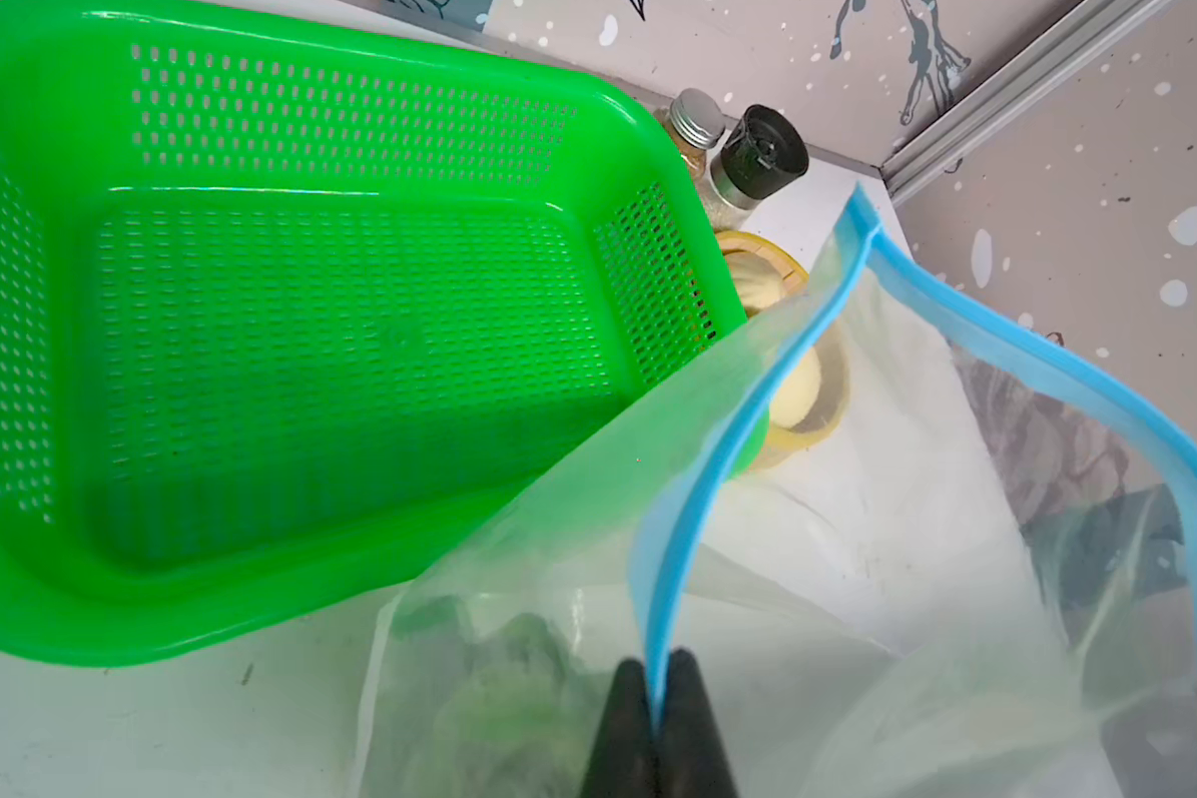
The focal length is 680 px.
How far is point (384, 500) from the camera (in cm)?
36.1
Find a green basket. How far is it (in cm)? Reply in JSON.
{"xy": [298, 275], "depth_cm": 38.8}
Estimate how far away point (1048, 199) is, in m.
0.76
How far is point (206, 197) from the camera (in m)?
0.38
